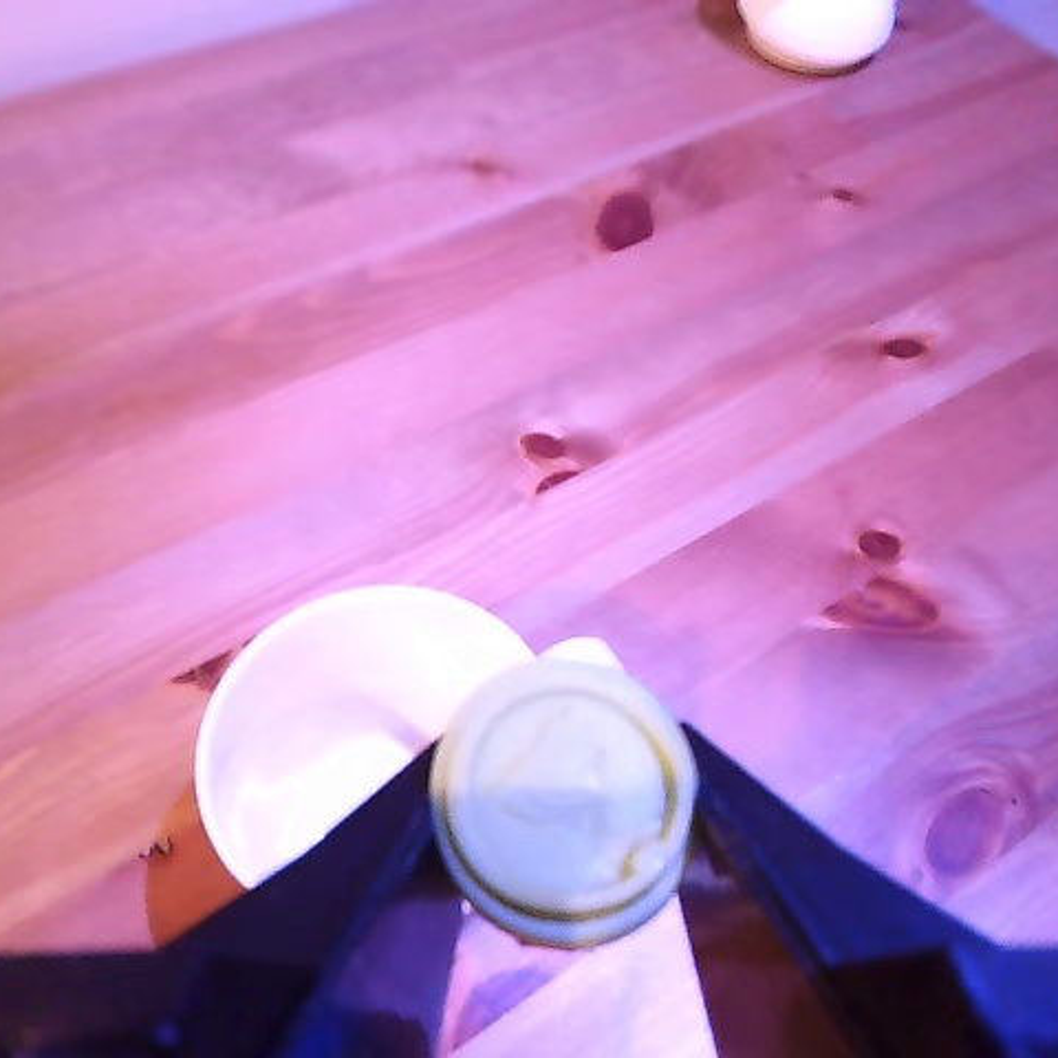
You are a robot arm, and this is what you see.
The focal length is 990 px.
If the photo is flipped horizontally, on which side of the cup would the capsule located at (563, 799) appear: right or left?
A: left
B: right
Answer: A
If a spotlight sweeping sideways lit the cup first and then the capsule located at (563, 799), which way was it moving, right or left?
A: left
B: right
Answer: B
